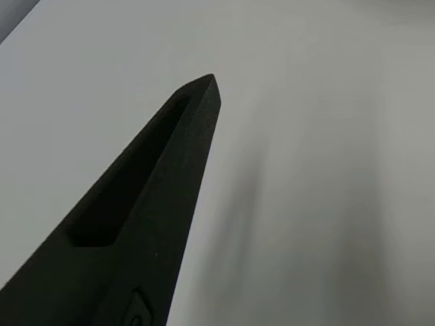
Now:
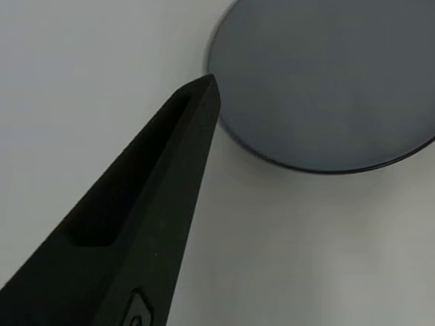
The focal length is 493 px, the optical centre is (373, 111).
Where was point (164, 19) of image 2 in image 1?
out of view
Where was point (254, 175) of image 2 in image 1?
out of view
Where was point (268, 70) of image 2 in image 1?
out of view
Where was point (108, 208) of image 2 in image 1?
on the gripper
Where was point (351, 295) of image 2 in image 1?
out of view
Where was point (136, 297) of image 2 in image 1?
on the gripper
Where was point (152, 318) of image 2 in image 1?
on the gripper
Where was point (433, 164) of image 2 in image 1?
out of view
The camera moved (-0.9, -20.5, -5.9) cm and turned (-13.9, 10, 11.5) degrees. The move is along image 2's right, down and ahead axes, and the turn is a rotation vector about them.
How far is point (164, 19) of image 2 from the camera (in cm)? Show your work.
In image 1: out of view, so can't triangulate
Depth: about 46.5 cm
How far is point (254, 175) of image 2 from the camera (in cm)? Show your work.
In image 1: out of view, so can't triangulate
Depth: about 37.3 cm
